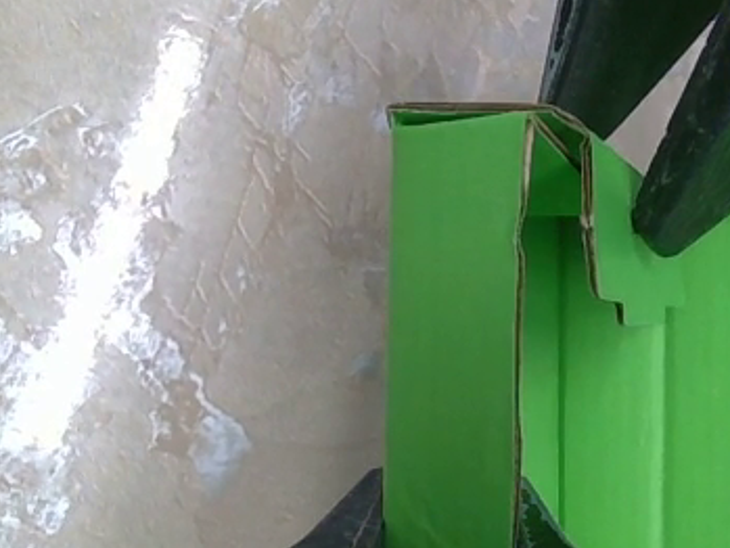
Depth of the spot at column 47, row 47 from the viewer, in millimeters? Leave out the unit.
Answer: 245
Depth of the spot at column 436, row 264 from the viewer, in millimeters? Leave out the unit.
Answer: 111
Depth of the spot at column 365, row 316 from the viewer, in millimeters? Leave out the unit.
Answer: 248
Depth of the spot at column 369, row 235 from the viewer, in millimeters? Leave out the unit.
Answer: 254
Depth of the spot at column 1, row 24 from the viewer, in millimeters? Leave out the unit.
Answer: 244
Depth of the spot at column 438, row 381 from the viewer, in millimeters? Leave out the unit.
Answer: 111
